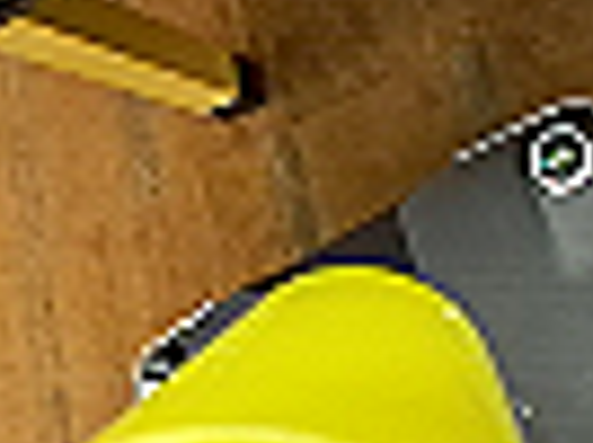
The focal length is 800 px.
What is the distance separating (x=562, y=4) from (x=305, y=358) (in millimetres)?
947

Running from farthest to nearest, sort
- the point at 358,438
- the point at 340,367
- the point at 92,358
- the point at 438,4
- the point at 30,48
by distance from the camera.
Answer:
the point at 92,358
the point at 438,4
the point at 30,48
the point at 340,367
the point at 358,438

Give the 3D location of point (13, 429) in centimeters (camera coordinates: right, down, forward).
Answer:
(-54.0, 40.2, 162.9)

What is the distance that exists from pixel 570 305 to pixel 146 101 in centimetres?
97.2

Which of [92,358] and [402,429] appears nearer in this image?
[402,429]

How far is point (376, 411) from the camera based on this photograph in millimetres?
120

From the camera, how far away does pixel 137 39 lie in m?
1.06

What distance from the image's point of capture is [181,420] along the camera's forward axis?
0.12 m

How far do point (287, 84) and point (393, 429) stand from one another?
1.16 metres

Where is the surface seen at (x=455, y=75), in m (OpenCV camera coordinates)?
(0.217, -0.199, 1.068)

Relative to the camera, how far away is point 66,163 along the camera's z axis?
156.8 centimetres

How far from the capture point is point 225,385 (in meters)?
0.13

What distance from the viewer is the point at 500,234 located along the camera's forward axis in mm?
704

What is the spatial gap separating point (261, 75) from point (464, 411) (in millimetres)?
1184

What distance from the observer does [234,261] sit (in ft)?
4.22

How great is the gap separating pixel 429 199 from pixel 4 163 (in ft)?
3.87

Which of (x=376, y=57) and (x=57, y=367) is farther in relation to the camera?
(x=57, y=367)

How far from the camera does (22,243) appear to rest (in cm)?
164.0

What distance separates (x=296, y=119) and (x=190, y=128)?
22.6cm

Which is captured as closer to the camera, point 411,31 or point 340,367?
point 340,367

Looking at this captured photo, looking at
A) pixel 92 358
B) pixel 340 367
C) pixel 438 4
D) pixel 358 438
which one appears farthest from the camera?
pixel 92 358

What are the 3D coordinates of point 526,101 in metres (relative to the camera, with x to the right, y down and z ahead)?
(0.295, -0.154, 0.997)

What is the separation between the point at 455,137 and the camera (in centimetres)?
106.0
